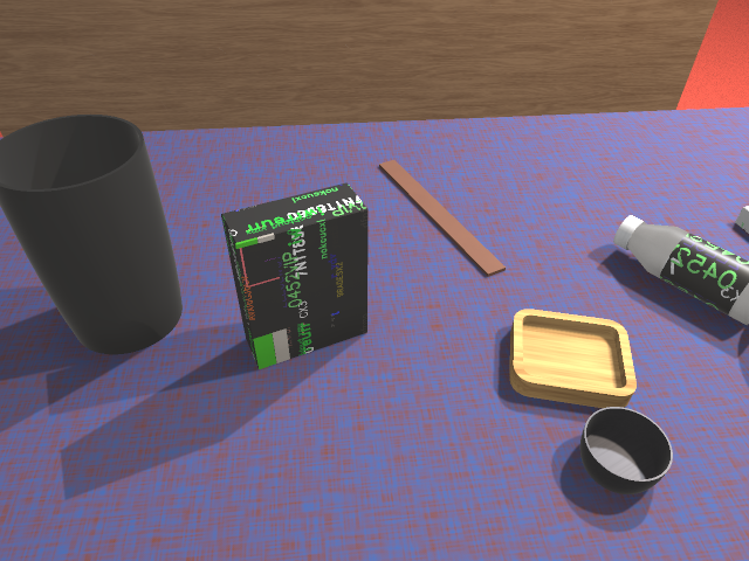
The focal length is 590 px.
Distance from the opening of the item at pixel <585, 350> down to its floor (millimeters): 10
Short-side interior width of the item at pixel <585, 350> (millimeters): 62
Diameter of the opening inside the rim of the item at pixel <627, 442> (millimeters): 53
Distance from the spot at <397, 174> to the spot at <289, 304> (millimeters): 279
